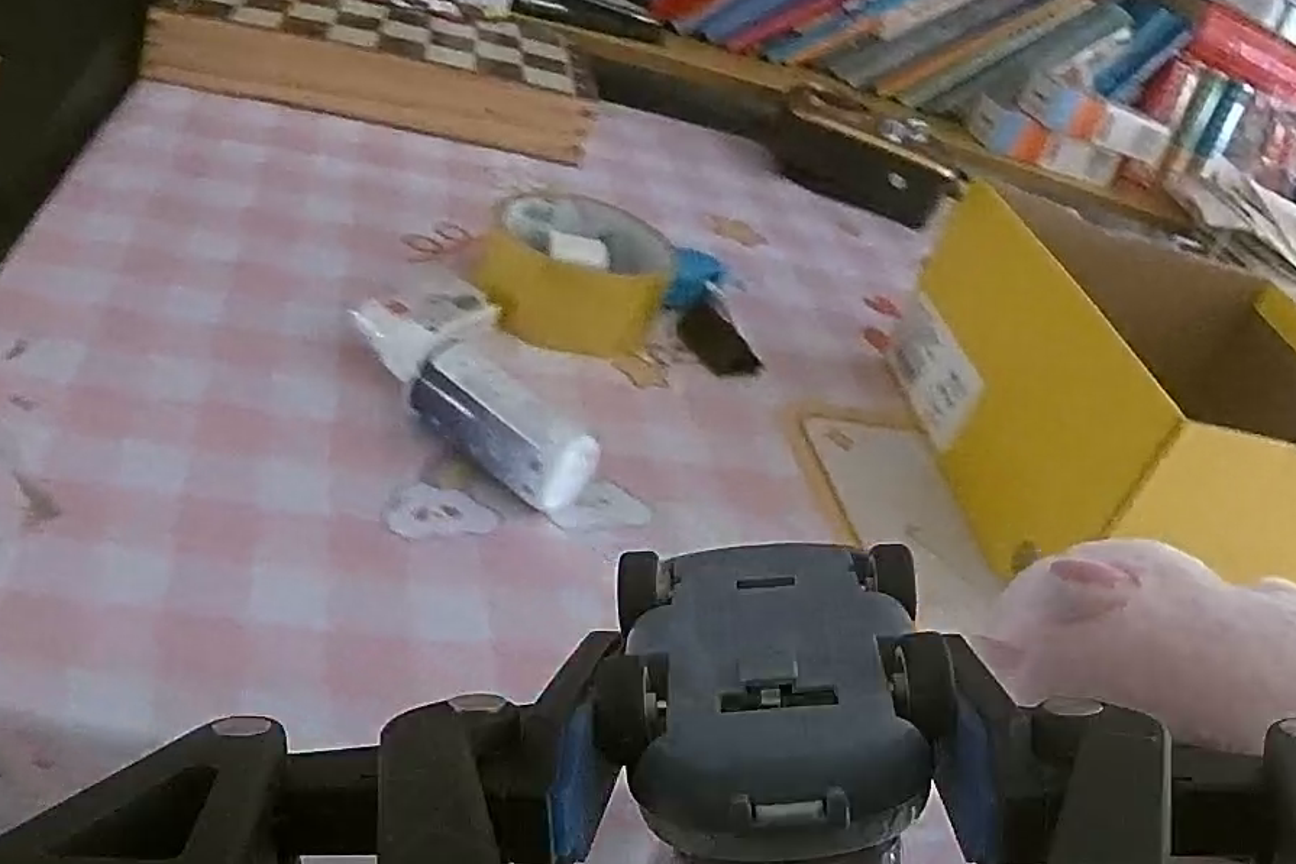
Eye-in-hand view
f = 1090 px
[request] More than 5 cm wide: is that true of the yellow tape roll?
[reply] yes
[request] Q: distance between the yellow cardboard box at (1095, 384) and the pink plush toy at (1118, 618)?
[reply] 24.0 cm
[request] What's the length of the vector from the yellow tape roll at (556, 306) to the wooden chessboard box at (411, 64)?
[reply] 22.9 cm
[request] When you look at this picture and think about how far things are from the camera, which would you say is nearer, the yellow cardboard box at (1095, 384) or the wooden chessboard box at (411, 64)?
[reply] the yellow cardboard box
